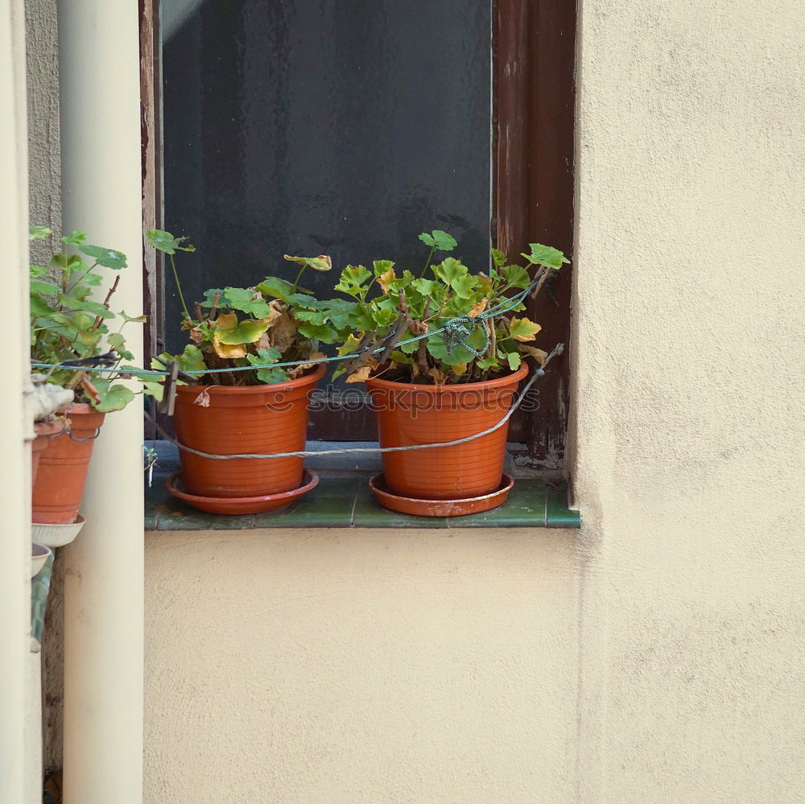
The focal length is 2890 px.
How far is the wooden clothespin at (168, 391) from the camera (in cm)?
347.9
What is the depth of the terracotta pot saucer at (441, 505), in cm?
360.5
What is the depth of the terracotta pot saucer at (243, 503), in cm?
360.3
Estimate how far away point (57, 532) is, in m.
3.449
